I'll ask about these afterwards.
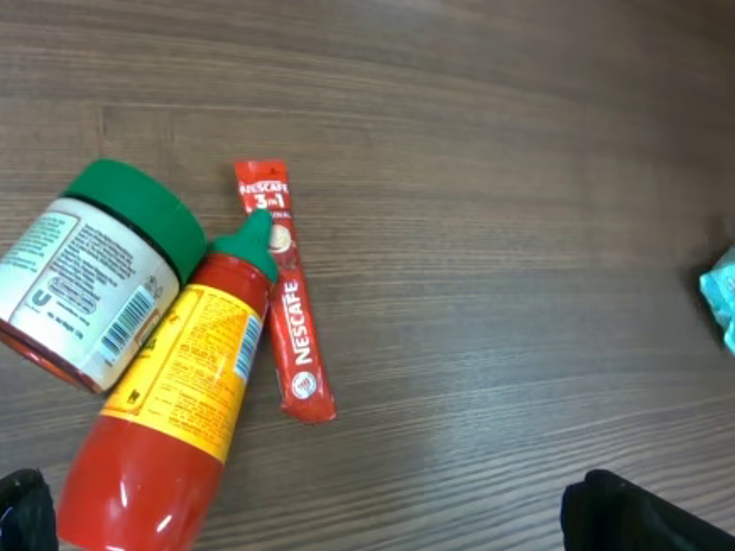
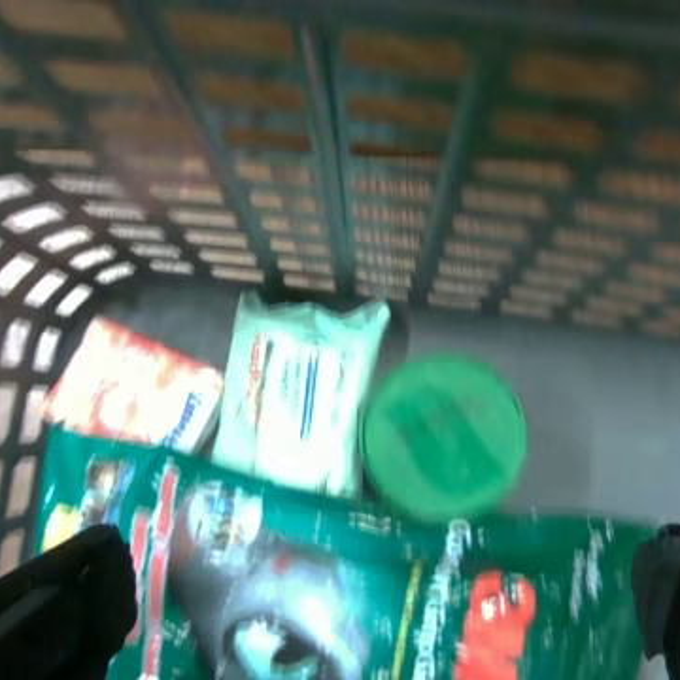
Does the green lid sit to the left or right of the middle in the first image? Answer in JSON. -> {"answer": "left"}
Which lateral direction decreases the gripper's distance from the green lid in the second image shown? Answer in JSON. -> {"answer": "right"}
